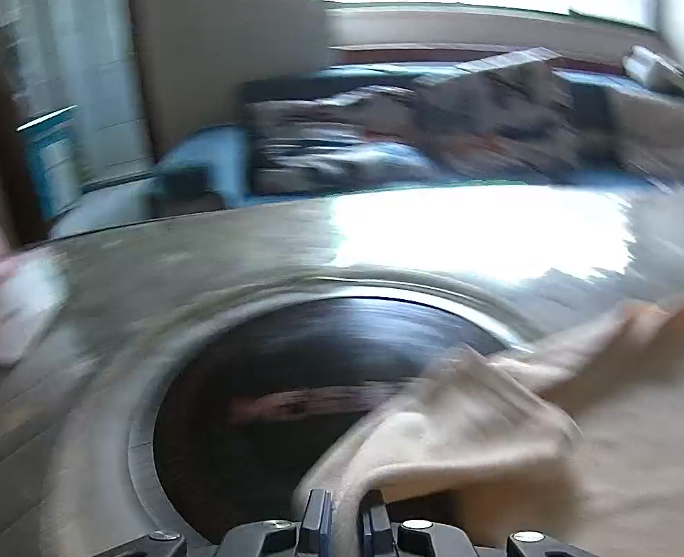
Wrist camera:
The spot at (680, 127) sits 1.83m from the camera.
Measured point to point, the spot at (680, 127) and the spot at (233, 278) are 2.21m apart.
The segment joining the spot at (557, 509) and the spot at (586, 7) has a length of 3.15m.
